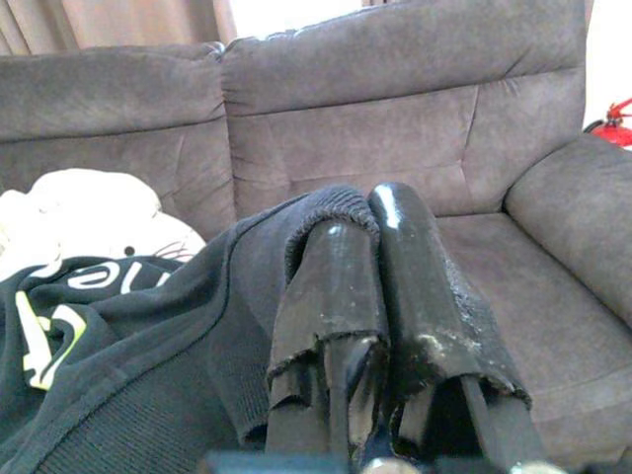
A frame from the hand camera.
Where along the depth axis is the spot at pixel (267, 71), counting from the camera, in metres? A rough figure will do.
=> About 0.93 metres from the camera.
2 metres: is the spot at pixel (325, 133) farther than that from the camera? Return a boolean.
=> false
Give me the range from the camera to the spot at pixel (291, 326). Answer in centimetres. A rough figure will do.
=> About 6 centimetres.
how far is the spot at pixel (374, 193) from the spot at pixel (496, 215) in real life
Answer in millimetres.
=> About 925 millimetres.
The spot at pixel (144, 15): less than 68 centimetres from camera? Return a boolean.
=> false
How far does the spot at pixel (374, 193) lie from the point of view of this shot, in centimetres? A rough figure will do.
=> Maybe 9 centimetres.
